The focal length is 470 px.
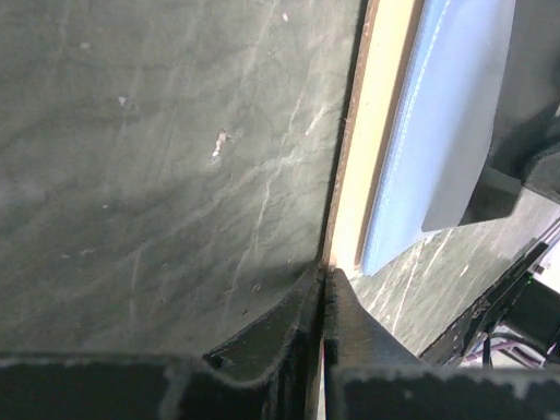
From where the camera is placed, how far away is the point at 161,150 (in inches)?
3.45

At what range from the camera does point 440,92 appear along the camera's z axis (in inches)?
5.40

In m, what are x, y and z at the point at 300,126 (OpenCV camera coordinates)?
(0.005, -0.020, 0.111)

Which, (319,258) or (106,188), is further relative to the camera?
(319,258)

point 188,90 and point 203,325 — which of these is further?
point 203,325

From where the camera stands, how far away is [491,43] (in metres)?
0.141

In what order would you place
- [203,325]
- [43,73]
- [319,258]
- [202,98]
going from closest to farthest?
[43,73] < [202,98] < [203,325] < [319,258]

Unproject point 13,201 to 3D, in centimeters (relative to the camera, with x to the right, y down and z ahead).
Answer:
(-3.9, -0.1, 7.5)

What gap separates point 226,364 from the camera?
7.6 cm

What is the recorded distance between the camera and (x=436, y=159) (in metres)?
0.157

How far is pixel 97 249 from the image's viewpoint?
89 mm

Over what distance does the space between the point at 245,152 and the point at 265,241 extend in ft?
0.100

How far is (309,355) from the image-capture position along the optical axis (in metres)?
0.102

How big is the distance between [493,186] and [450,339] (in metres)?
0.250

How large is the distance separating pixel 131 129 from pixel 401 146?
0.271 feet

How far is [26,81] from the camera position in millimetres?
68

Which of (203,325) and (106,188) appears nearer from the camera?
(106,188)

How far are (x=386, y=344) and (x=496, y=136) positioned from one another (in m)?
0.120

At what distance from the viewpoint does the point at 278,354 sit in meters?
0.079

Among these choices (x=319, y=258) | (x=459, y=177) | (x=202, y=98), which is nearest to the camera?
(x=202, y=98)

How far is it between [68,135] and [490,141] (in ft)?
0.486

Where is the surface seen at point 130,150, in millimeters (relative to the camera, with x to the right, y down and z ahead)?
(-25, -10, 84)

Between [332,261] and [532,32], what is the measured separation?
0.102 m
